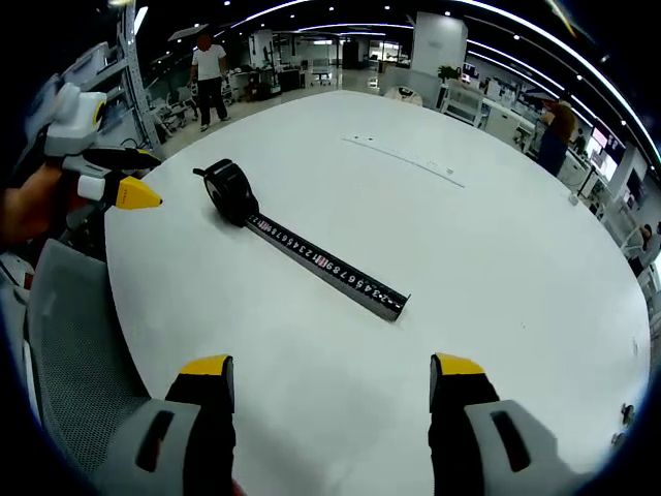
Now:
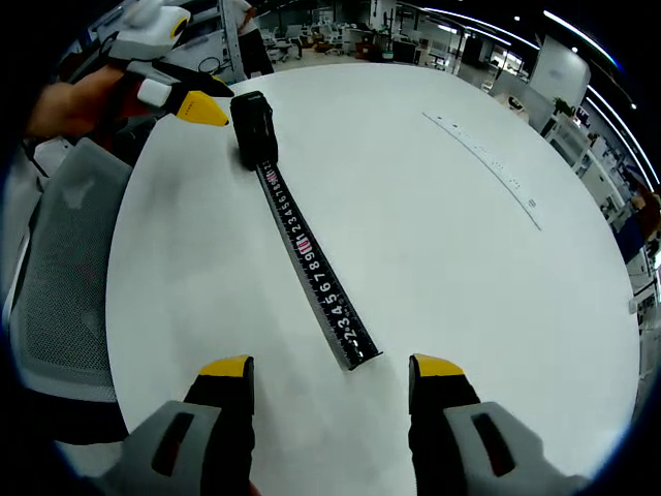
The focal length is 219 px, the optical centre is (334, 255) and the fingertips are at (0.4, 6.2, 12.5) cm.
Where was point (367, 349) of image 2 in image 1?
[398, 301]
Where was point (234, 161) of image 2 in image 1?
[220, 223]
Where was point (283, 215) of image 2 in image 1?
[293, 248]
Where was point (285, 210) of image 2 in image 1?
[292, 244]
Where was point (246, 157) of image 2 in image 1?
[233, 217]
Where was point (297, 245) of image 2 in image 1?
[317, 262]
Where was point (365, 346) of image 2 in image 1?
[396, 299]
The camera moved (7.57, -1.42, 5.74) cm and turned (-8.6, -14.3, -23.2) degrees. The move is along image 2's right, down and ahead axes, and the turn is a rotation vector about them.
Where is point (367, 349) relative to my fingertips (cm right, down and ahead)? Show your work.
In image 1: (398, 301)
Lens distortion: small
With the camera's turn undone = (398, 301) rotated by (8.6, 14.3, 23.2) degrees = (439, 305)
Parallax in x = 439 - 367 = 72 px
Pixels from centre = 439 - 334 = 105 px
Depth = (focal length * move right - pixels from centre * move ahead) / parallax = (219 * 7.57 - 105 * 5.74) / 72 = (1657.83 - 602.7) / 72 = 1055.13 / 72 = 14.7 cm
Right of the camera ~ 2.4 cm
Down from the camera ~ 6.8 cm
From the fingertips = (right, down, depth) - fingertips = (2.4, 6.8, 14.7) - (0.4, 6.2, 12.5) = (2.0, 0.6, 2.2) cm
Would the fingertips close on that exact spot? no
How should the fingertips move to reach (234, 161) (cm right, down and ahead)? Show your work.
In image 1: (220, 223)
Lens distortion: significant, but it mostly cancels in the depth
With the camera's turn undone = (220, 223) rotated by (8.6, 14.3, 23.2) degrees = (305, 163)
Parallax in x = 305 - 234 = 71 px
Pixels from centre = 305 - 334 = -29 px
Depth = (focal length * move right - pixels from centre * move ahead) / parallax = (219 * 7.57 - (-29) * 5.74) / 71 = (1657.83 - (-166.46)) / 71 = 1824.29 / 71 = 25.7 cm
Right of the camera ~ -13.6 cm
Down from the camera ~ -12.8 cm
From the fingertips = (right, down, depth) - fingertips = (-13.6, -12.8, 25.7) - (0.4, 6.2, 12.5) = (-14.0, -19.0, 13.2) cm
Would the fingertips close on that exact spot? no
